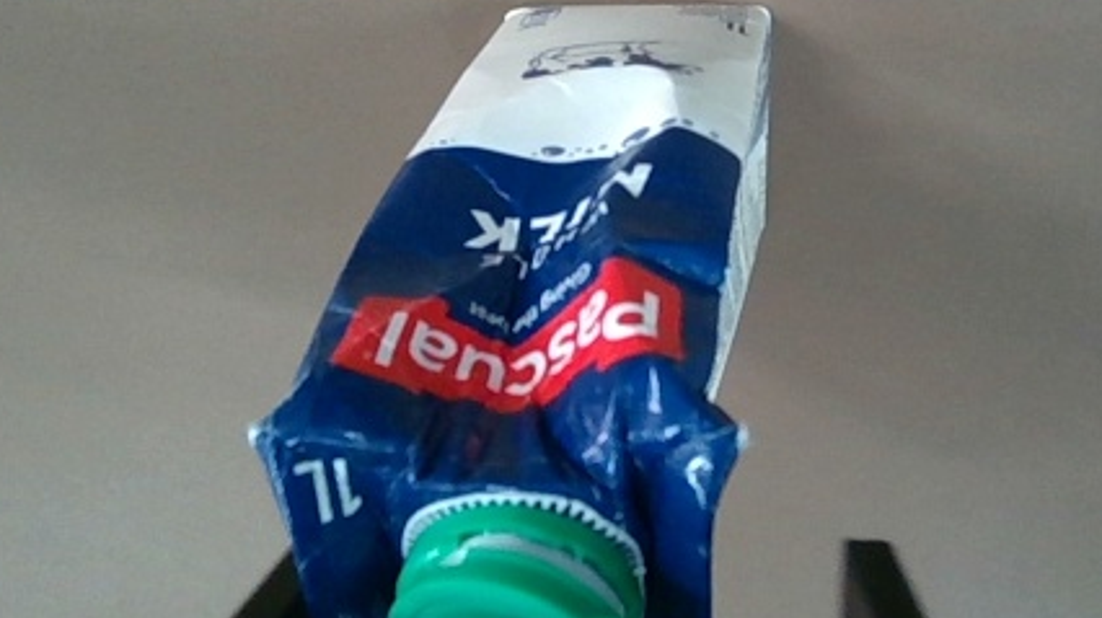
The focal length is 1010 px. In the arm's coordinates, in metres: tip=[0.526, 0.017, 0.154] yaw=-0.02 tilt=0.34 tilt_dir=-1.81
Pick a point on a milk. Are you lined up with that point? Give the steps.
Milk: at (549, 337)
Where the gripper would land: (605, 577)
Error right in the picture: about -0.007 m
Error up in the picture: about 0.048 m
Picture right, in the arm's axes = (cos(yaw), sin(yaw)) = (cos(-0.02), sin(-0.02)) = (1.000, -0.020)
Picture up, in the arm's axes = (-sin(yaw), cos(yaw)) = (0.020, 1.000)
Move = error right * picture right + error up * picture up = -0.007 * (1.000, -0.020) + 0.048 * (0.020, 1.000) = (-0.006, 0.048) m
Target = tip + move = (0.526, 0.017) + (-0.006, 0.048) = (0.520, 0.065) m
Length of the move = sqrt((-0.006)^2 + 0.048^2) = 0.048 m
Lined up (within 0.02 m)? 0.048 >= 0.02, so no
